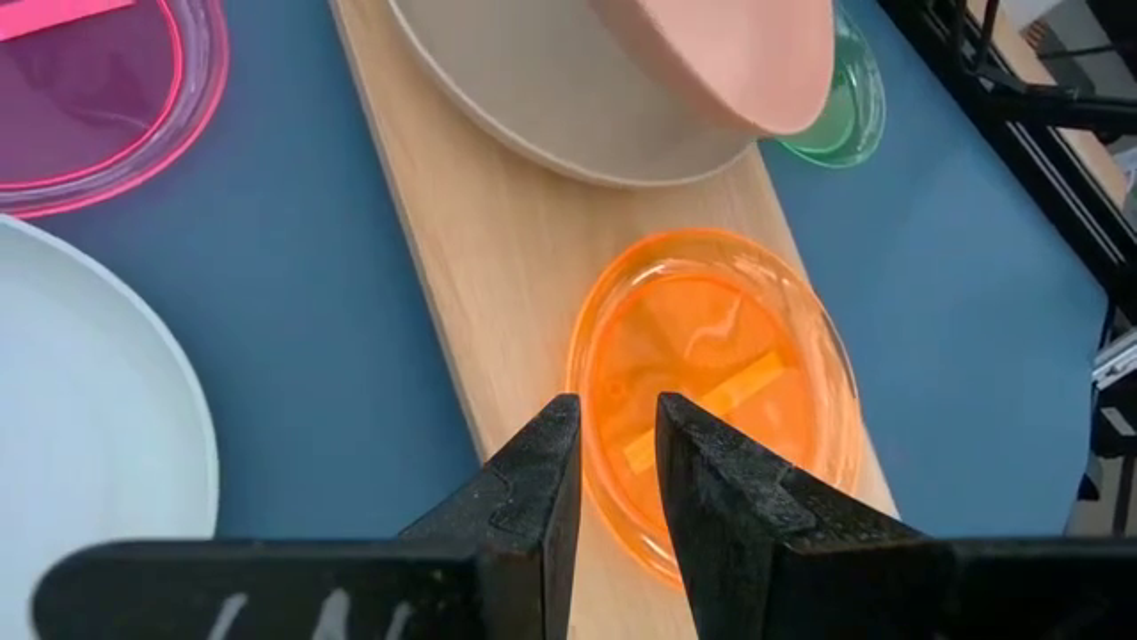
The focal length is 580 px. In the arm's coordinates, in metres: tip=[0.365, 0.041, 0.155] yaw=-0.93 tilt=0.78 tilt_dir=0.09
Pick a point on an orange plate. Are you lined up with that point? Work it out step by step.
Orange plate: at (713, 384)
Where the gripper would land if lowered straight down: (434, 465)
Offset right in the picture ≈ 0.114 m
Offset up in the picture ≈ 0.036 m
Picture right, in the arm's axes = (cos(yaw), sin(yaw)) = (cos(-0.93), sin(-0.93)) = (0.598, -0.802)
Picture up, in the arm's axes = (-sin(yaw), cos(yaw)) = (0.802, 0.598)
Move = offset right × picture right + offset up × picture up = 0.114 × (0.598, -0.802) + 0.036 × (0.802, 0.598) = (0.097, -0.070) m
New position = tip + move = (0.365, 0.041) + (0.097, -0.070) = (0.462, -0.029) m
Length of the move = √(0.097² + (-0.070)²) = 0.120 m
Lined up (within 0.02 m)? 0.120 ≥ 0.02, so no
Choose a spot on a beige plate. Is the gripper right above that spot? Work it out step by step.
Beige plate: at (532, 107)
Where the gripper would land if lowered straight down: (434, 465)
Offset right in the picture ≈ 0.013 m
Offset up in the picture ≈ 0.133 m
Picture right, in the arm's axes = (cos(yaw), sin(yaw)) = (cos(-0.93), sin(-0.93)) = (0.598, -0.802)
Picture up, in the arm's axes = (-sin(yaw), cos(yaw)) = (0.802, 0.598)
Move = offset right × picture right + offset up × picture up = 0.013 × (0.598, -0.802) + 0.133 × (0.802, 0.598) = (0.114, 0.069) m
New position = tip + move = (0.365, 0.041) + (0.114, 0.069) = (0.479, 0.110) m
Length of the move = √(0.114² + 0.069²) = 0.133 m
Lined up (within 0.02 m)? 0.133 ≥ 0.02, so no
